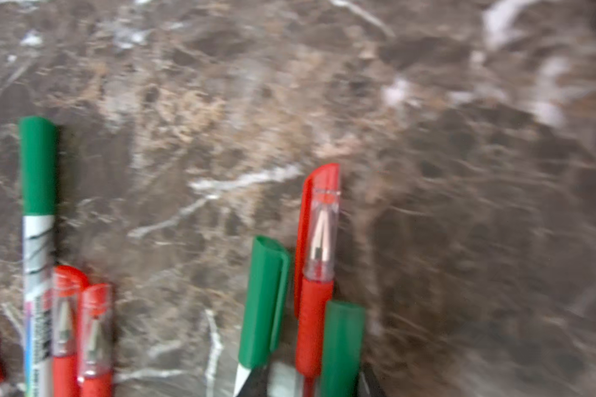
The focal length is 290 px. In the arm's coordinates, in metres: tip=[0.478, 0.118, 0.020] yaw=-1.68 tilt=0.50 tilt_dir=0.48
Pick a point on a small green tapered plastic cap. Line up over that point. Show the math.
Small green tapered plastic cap: at (38, 131)
Spot straight below the gripper: (305, 359)
Error right in the picture ≈ -0.127 m
Error up in the picture ≈ 0.076 m
Picture right, in the arm's axes = (cos(yaw), sin(yaw)) = (cos(-1.68), sin(-1.68)) = (-0.109, -0.994)
Picture up, in the arm's axes = (-sin(yaw), cos(yaw)) = (0.994, -0.109)
Move = error right × picture right + error up × picture up = -0.127 × (-0.109, -0.994) + 0.076 × (0.994, -0.109) = (0.089, 0.118) m
New position = tip + move = (0.478, 0.118) + (0.089, 0.118) = (0.567, 0.236) m
Length of the move = √(0.089² + 0.118²) = 0.148 m
Lined up before the move (within 0.02 m)? 0.148 ≥ 0.02, so no
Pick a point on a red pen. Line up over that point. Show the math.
Red pen: at (95, 336)
Spot straight below the gripper: (305, 359)
Error right in the picture ≈ -0.095 m
Error up in the picture ≈ -0.007 m (measured parallel to the ground, though from here the point appears above the landing spot)
Picture right, in the arm's axes = (cos(yaw), sin(yaw)) = (cos(-1.68), sin(-1.68)) = (-0.109, -0.994)
Picture up, in the arm's axes = (-sin(yaw), cos(yaw)) = (0.994, -0.109)
Move = error right × picture right + error up × picture up = -0.095 × (-0.109, -0.994) + (-0.007) × (0.994, -0.109) = (0.003, 0.095) m
New position = tip + move = (0.478, 0.118) + (0.003, 0.095) = (0.481, 0.213) m
Length of the move = √(0.003² + 0.095²) = 0.095 m
Lined up before the move (within 0.02 m)? 0.095 ≥ 0.02, so no
